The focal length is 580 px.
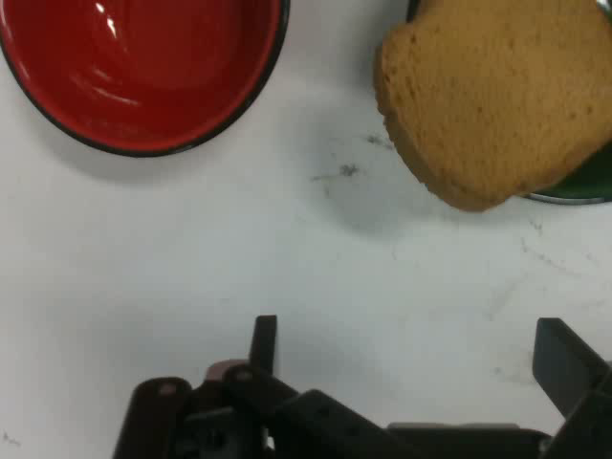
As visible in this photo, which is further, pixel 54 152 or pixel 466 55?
pixel 54 152

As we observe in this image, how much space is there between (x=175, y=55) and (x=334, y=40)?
88 mm

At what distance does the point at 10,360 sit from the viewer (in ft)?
1.206

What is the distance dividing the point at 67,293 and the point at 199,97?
5.74 inches

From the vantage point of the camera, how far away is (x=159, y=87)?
324mm

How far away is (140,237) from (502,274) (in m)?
0.208

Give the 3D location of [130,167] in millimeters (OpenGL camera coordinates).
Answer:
(-102, 35, -335)

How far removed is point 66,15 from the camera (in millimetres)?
307

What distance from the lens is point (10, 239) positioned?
1.151 ft

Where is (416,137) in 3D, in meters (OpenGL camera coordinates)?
(0.046, 0.038, -0.242)

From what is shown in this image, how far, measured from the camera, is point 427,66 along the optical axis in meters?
0.236

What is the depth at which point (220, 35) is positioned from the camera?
1.042 feet

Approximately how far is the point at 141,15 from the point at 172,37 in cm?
2.1

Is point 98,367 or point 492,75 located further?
point 98,367

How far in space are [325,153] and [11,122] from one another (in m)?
0.182

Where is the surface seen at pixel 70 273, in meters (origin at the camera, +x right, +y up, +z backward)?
(-0.142, -0.027, -0.351)

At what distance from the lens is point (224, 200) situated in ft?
1.088

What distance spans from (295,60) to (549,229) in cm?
16.4

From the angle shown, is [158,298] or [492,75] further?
[158,298]

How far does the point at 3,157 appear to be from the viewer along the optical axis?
341mm

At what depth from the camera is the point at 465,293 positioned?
32.4 centimetres
